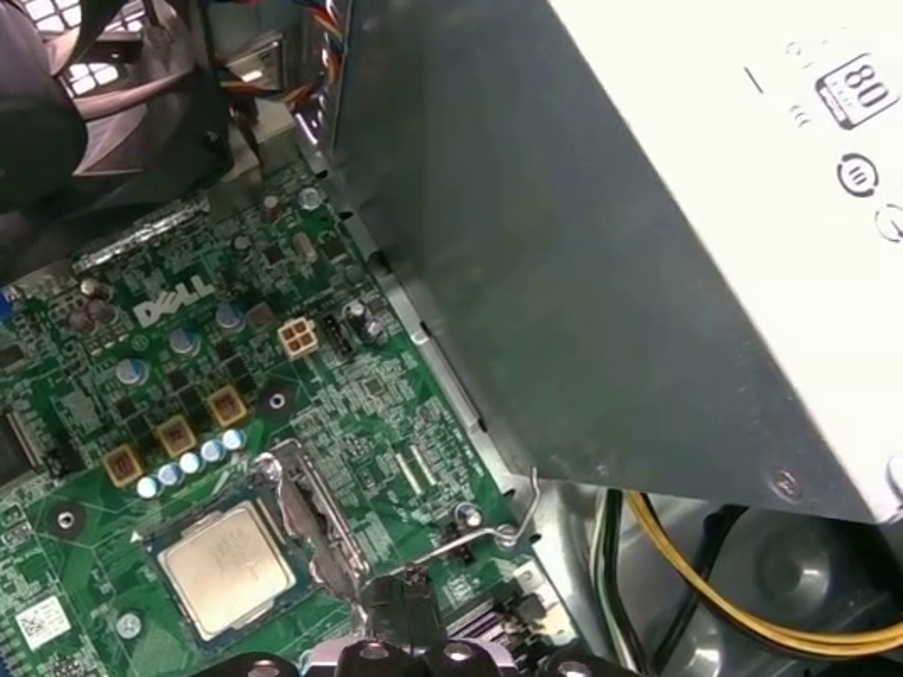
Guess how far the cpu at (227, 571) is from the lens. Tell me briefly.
The estimated depth of the cpu at (227, 571) from the camera is 20.5 centimeters.
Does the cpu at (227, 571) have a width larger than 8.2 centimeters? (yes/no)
No.
